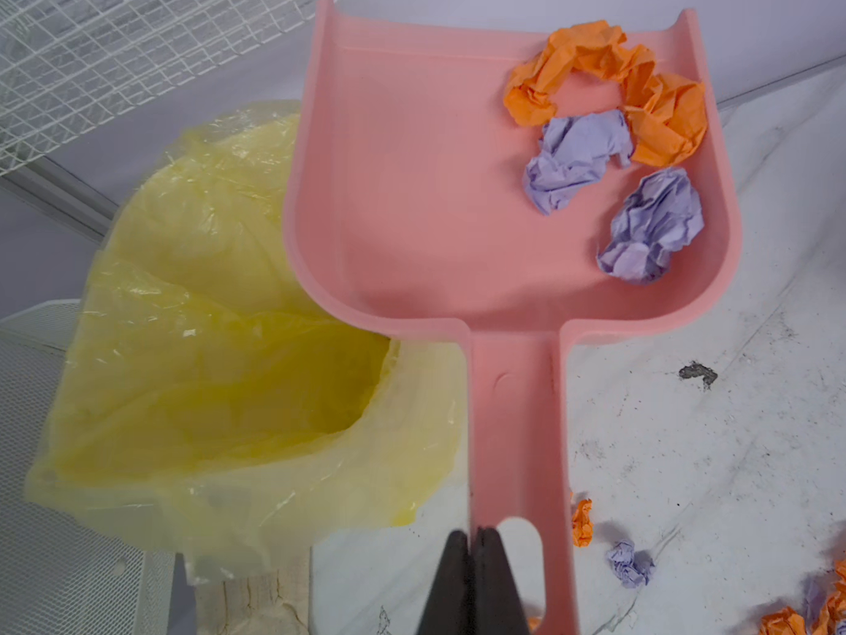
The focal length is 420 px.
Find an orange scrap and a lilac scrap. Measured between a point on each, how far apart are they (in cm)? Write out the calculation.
Orange scrap: at (664, 106), depth: about 14.1 cm
Lilac scrap: at (656, 224), depth: about 13.4 cm
Offset in the image plane: about 3.9 cm
Depth offset = 14.1 - 13.4 = 0.7 cm
Distance = sqrt(offset in the image plane^2 + depth offset^2) = sqrt(3.9^2 + 0.7^2) = 4.0 cm
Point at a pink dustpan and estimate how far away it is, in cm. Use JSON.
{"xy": [423, 246], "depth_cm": 14.6}
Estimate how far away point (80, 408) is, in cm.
22.4
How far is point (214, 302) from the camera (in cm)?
30.6
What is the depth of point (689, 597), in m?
0.33
